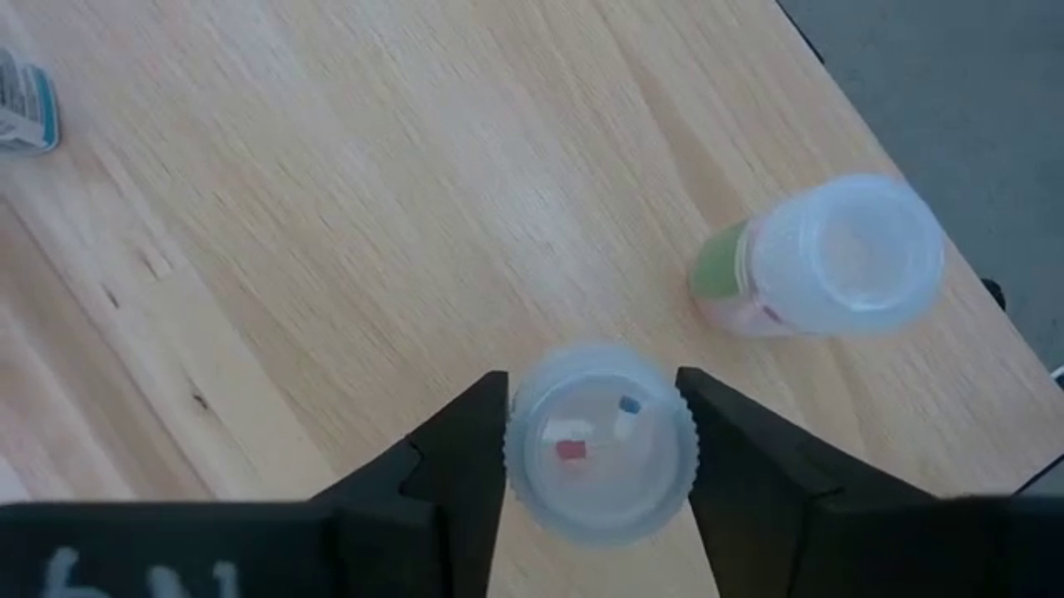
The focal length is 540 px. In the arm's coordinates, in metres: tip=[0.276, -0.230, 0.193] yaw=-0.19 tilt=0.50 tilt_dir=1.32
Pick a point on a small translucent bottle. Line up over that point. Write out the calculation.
Small translucent bottle: pixel (599, 447)
Going straight down, the gripper lands at: (589, 393)
Error right in the image ≈ -0.001 m
Error up in the image ≈ -0.008 m
Image right, in the arm's axes = (cos(yaw), sin(yaw)) = (cos(-0.19), sin(-0.19)) = (0.982, -0.189)
Image up, in the arm's axes = (-sin(yaw), cos(yaw)) = (0.189, 0.982)
Move = error right × image right + error up × image up = -0.001 × (0.982, -0.189) + (-0.008) × (0.189, 0.982) = (-0.002, -0.008) m
New position = tip + move = (0.276, -0.230) + (-0.002, -0.008) = (0.274, -0.238) m
Distance to move = √((-0.002)² + (-0.008)²) = 0.008 m
Lined up before moving (within 0.02 m)? 0.008 < 0.02, so yes
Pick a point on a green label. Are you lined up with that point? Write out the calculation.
Green label: pixel (719, 264)
Going straight down, the gripper lands at: (589, 393)
Error right in the image ≈ 0.038 m
Error up in the image ≈ 0.032 m
Image right, in the arm's axes = (cos(yaw), sin(yaw)) = (cos(-0.19), sin(-0.19)) = (0.982, -0.189)
Image up, in the arm's axes = (-sin(yaw), cos(yaw)) = (0.189, 0.982)
Move = error right × image right + error up × image up = 0.038 × (0.982, -0.189) + 0.032 × (0.189, 0.982) = (0.043, 0.024) m
New position = tip + move = (0.276, -0.230) + (0.043, 0.024) = (0.319, -0.206) m
Distance to move = √(0.043² + 0.024²) = 0.049 m
Lined up (within 0.02 m)? 0.049 ≥ 0.02, so no
